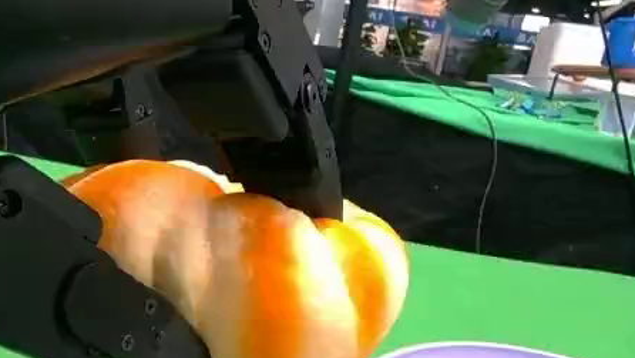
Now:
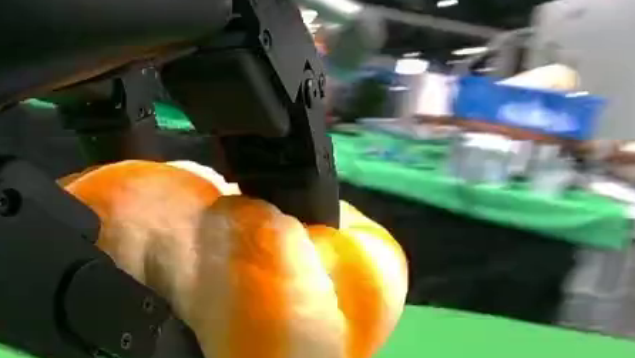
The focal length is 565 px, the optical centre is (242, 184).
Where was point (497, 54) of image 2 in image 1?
out of view
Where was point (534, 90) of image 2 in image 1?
out of view
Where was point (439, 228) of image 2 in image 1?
[590, 189]
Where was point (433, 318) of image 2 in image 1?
[604, 282]
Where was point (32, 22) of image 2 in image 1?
on the gripper
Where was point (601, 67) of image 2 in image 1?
out of view
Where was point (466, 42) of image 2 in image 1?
out of view
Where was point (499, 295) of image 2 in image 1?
out of view
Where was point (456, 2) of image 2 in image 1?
out of view
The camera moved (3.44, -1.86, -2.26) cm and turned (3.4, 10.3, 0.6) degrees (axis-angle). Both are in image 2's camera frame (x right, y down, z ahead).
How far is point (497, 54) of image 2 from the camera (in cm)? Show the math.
Same point in image 1: out of view, so can't triangulate
Depth by eye ≈ 570.4 cm
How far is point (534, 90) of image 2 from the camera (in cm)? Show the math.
Same point in image 1: out of view, so can't triangulate
Depth by eye ≈ 91.3 cm
